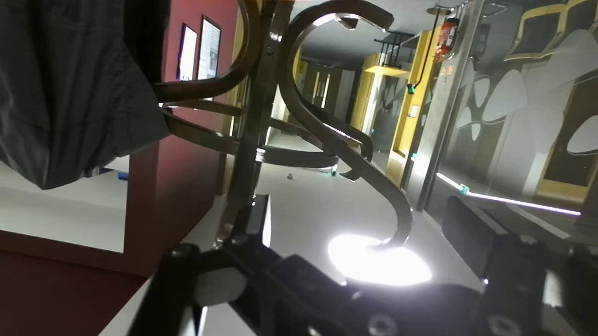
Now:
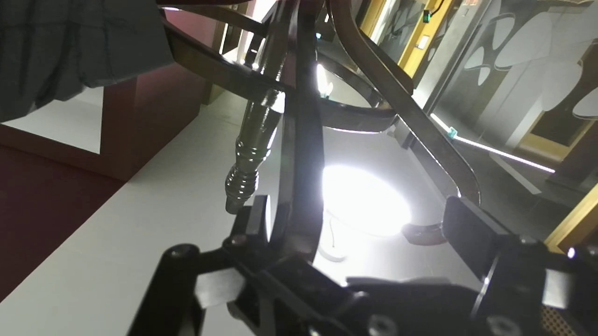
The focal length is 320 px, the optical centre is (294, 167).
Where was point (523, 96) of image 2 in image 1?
[517, 144]
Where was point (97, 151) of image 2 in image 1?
[121, 250]
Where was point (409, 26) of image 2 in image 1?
[397, 99]
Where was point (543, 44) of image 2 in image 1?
[521, 96]
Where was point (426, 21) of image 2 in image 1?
[411, 93]
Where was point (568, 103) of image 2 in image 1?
[561, 143]
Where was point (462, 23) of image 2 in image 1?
[444, 90]
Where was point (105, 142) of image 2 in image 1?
[128, 240]
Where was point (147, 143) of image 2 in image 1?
[167, 237]
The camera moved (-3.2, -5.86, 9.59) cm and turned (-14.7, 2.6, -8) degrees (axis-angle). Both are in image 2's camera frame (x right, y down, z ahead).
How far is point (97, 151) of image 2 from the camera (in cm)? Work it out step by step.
Match in image 1: (121, 250)
Lens distortion: small
Without the rotation = (121, 250) rotated by (14.7, -2.6, 8) degrees = (102, 142)
Shift in y = 142 - 151 = -9 px, too small to triangulate
Depth by eye ~ 187.7 cm
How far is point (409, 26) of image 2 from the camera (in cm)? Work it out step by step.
Match in image 1: (397, 99)
Lens distortion: small
Without the rotation = (397, 99) rotated by (14.7, -2.6, 8) degrees = (404, 24)
Shift in x = 404 - 409 = -5 px, too small to triangulate
Depth by eye ~ 609.5 cm
